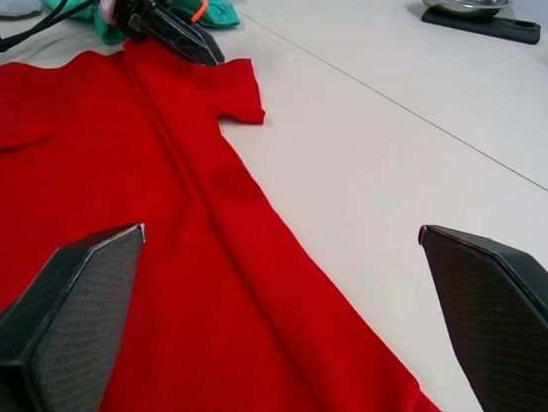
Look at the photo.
How far does the cloth seen at 193,291 lie from the point of view of this shot?
Answer:
The cloth seen at 193,291 lies at roughly 19.9 centimeters from the camera.
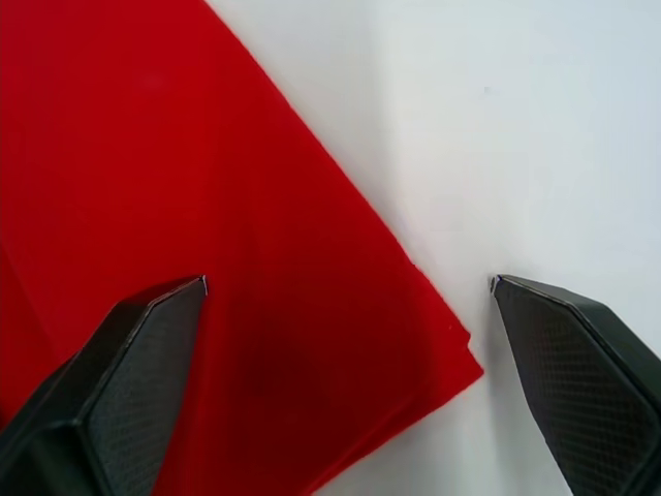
How far does the surface at 384,81 lie from the point of view of this shot?
Answer:
The surface at 384,81 lies at roughly 11.2 centimeters from the camera.
